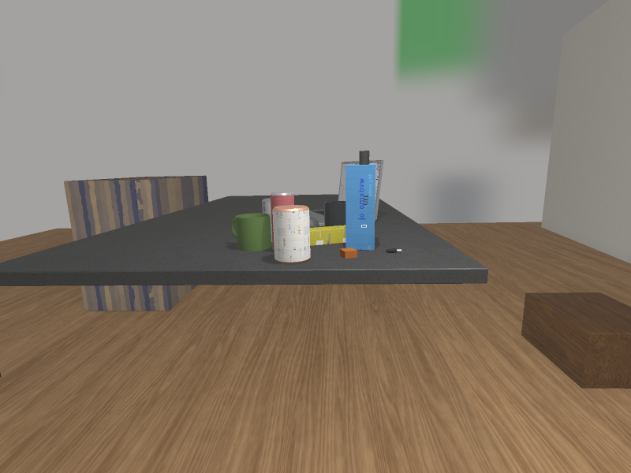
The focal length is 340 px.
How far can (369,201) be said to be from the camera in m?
0.754

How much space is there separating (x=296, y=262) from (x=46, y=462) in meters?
1.141

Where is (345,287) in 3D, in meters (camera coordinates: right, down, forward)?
(0.233, 0.390, 2.621)

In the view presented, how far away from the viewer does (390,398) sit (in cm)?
136.2

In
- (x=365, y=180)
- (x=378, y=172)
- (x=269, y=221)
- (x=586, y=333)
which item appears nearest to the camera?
(x=365, y=180)

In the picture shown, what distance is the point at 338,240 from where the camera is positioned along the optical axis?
0.852m

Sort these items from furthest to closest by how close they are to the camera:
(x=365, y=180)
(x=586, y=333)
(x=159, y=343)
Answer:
(x=159, y=343) → (x=586, y=333) → (x=365, y=180)

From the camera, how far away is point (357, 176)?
29.40 inches

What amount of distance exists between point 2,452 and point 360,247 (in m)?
1.384

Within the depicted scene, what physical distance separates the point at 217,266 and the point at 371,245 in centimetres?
33.6

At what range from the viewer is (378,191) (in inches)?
44.96

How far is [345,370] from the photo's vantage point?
155.2cm

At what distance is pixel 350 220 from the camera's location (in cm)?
76.9

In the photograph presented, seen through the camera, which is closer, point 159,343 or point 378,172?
point 378,172

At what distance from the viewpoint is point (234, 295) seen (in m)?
2.506

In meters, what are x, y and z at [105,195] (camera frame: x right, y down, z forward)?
(-1.296, -0.251, 2.110)

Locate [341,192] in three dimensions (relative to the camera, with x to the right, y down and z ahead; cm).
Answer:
(10.9, -18.0, 141.0)

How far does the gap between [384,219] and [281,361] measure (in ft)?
2.894

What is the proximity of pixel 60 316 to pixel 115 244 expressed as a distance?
179.1 centimetres

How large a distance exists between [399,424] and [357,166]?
0.978 meters

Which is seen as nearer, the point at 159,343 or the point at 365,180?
the point at 365,180

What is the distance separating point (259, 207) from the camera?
165.3 cm
